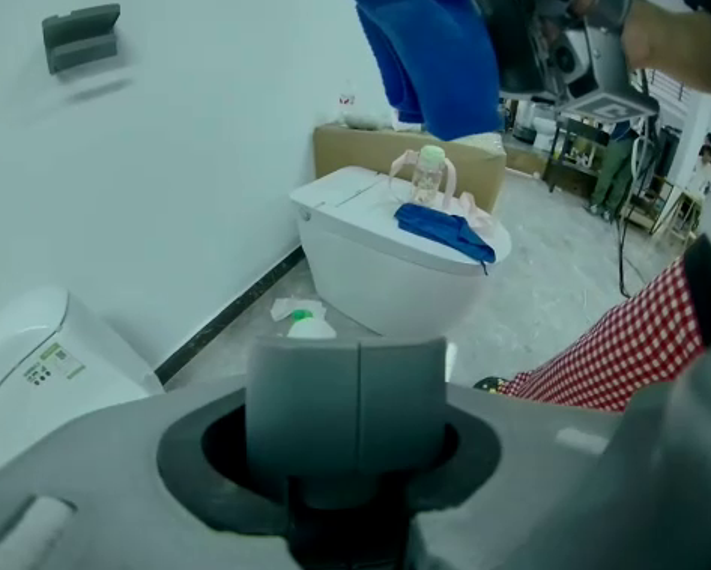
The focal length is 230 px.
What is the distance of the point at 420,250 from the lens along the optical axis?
542 mm

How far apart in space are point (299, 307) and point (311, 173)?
2.133ft

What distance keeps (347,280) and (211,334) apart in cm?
62.8

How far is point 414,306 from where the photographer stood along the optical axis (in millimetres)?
691

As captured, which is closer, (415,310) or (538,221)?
(415,310)

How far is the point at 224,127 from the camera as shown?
543 millimetres

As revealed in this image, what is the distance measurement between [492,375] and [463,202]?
63.3 centimetres

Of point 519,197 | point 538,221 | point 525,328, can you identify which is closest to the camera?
point 525,328

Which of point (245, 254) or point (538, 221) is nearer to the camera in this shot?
point (245, 254)

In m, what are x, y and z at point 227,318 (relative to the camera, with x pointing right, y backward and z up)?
(-0.552, -0.903, -0.156)

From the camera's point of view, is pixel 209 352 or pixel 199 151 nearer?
pixel 199 151

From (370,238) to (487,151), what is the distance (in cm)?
51.8

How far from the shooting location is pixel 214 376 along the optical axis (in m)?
0.763

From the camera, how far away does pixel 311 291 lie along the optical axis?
108.1 centimetres

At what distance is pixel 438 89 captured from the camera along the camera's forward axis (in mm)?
109

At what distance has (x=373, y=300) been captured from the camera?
0.773m

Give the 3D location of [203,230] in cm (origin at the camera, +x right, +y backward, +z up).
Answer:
(-51.0, -65.1, 17.4)

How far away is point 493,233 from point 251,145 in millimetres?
841

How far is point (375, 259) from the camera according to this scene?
0.640 meters

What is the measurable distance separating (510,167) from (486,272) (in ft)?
9.487

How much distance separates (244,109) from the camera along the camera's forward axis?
56.6cm

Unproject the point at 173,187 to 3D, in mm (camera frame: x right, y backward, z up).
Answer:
(-523, -496, 273)

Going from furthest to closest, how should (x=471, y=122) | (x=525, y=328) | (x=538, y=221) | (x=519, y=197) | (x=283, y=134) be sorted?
(x=519, y=197) > (x=538, y=221) > (x=525, y=328) > (x=283, y=134) > (x=471, y=122)
